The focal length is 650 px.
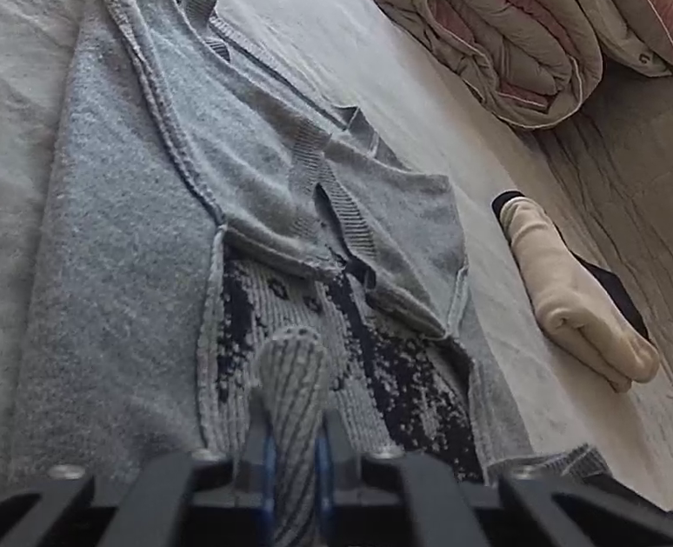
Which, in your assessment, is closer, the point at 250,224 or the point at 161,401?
the point at 161,401

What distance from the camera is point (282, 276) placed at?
0.981ft

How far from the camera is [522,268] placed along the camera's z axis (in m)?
0.644

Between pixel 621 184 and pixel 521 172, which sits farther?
pixel 621 184

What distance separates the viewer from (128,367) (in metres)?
0.188

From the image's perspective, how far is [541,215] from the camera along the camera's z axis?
702mm

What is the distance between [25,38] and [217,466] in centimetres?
25.0

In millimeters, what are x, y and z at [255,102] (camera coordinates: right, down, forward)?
(-49, -105, 389)

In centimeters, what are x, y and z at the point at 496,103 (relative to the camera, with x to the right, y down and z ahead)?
(30.2, -31.4, 116.1)

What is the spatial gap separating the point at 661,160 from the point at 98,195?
3.841 feet

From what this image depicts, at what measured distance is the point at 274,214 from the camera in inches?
12.55

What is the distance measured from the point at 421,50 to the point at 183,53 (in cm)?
74.4

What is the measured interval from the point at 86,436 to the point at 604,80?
1.396 m

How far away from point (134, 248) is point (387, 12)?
37.28 inches

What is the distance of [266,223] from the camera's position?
312mm

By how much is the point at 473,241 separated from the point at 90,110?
406 mm

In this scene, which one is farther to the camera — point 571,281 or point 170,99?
point 571,281

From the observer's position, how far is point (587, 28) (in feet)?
3.632

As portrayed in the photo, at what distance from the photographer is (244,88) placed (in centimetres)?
38.7

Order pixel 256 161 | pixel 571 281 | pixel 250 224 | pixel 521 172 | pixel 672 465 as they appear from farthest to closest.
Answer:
pixel 521 172 → pixel 672 465 → pixel 571 281 → pixel 256 161 → pixel 250 224

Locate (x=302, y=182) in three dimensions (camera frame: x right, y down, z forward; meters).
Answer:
(-0.020, -0.052, 0.372)

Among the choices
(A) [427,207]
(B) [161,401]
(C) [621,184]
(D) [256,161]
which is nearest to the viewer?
(B) [161,401]

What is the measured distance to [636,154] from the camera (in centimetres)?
116.5
